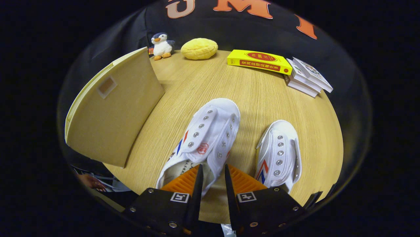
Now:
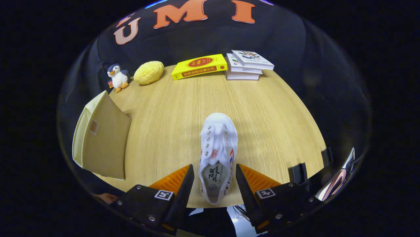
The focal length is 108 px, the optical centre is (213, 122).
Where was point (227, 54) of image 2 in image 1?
[288, 60]
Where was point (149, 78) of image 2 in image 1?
[200, 53]
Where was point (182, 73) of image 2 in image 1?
[240, 61]
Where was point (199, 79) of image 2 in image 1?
[258, 73]
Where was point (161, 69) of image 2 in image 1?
[215, 49]
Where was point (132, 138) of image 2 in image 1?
[156, 115]
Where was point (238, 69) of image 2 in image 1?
[300, 79]
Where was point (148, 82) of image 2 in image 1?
[196, 57]
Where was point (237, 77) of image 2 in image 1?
[297, 86]
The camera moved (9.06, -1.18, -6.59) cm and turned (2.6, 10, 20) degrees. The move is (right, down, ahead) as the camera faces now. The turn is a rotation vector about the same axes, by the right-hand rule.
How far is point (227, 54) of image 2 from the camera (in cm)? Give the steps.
In image 1: (288, 60)
Lens distortion: too large to triangulate
Estimated depth ≈ 48.1 cm
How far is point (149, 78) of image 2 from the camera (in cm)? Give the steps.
In image 1: (200, 53)
Lens distortion: too large to triangulate
Estimated depth ≈ 41.8 cm
